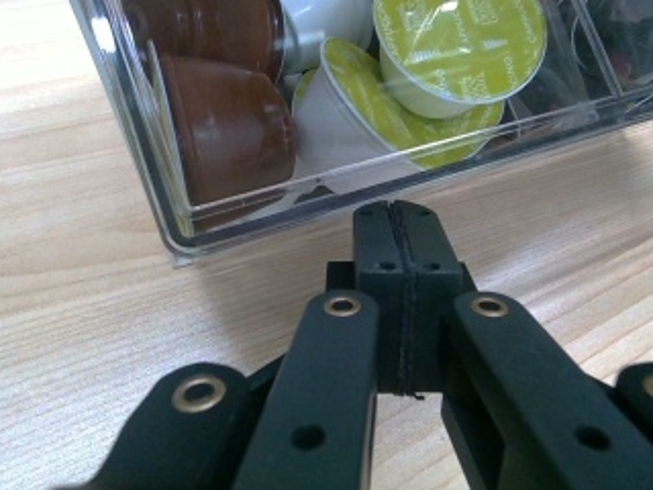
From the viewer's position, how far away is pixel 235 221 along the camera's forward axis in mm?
101

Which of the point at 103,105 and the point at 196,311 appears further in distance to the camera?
the point at 103,105

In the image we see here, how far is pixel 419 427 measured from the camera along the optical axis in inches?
6.08

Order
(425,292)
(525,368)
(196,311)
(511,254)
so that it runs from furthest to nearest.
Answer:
(511,254)
(196,311)
(425,292)
(525,368)

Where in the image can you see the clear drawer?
[182, 219]

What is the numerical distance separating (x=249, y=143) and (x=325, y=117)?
24 mm

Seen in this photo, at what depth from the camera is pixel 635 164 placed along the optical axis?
0.235m

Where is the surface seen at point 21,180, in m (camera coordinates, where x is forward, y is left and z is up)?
(0.198, 0.129, 0.027)

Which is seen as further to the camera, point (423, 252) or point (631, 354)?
point (631, 354)

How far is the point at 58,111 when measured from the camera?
221 millimetres

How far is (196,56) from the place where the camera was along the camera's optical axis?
0.424ft

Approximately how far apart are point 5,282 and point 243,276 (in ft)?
0.284

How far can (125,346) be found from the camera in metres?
0.164

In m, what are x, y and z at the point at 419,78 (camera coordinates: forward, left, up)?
(0.122, -0.026, 0.047)

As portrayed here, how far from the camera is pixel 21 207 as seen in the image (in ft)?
0.627

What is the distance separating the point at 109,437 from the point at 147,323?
0.039 meters

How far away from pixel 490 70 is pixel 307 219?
0.071 meters

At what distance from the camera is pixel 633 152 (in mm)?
240
